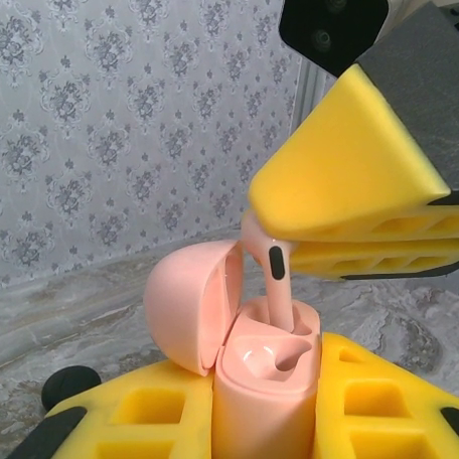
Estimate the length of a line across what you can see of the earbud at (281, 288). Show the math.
Physical span ≈ 2.5 cm
Endpoints: (259, 222), (294, 326)
Span in the image = √((294 - 259)² + (326 - 222)²) = 110 px
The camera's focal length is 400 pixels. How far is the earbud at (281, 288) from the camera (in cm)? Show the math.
Depth = focal length × physical span / span in the image = 400 × 2.5 / 110 = 9.1 cm
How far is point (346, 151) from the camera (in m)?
0.078
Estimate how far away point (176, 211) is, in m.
0.686
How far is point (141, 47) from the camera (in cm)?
53.8
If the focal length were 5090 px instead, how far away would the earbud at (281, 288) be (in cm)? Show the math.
Depth = focal length × physical span / span in the image = 5090 × 2.5 / 110 = 115.7 cm
